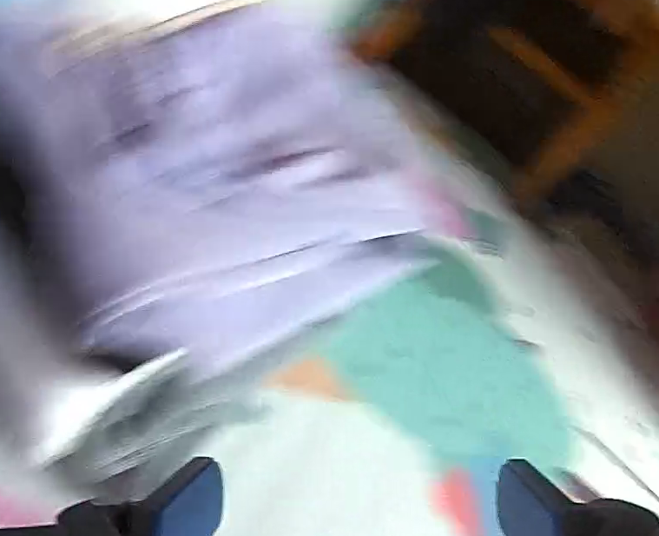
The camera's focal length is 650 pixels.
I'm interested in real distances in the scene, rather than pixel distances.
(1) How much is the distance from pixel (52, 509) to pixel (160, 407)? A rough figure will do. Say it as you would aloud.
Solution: seventy-four millimetres
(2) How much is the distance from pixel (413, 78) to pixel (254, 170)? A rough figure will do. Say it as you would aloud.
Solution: one thousand sixty-four millimetres
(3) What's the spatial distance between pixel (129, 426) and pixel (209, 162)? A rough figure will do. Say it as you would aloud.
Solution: one hundred nineteen millimetres
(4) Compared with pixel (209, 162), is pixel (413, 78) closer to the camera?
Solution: nope
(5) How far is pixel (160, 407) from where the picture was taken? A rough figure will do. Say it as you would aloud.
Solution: two hundred sixty-seven millimetres
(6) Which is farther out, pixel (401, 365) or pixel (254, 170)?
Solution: pixel (401, 365)
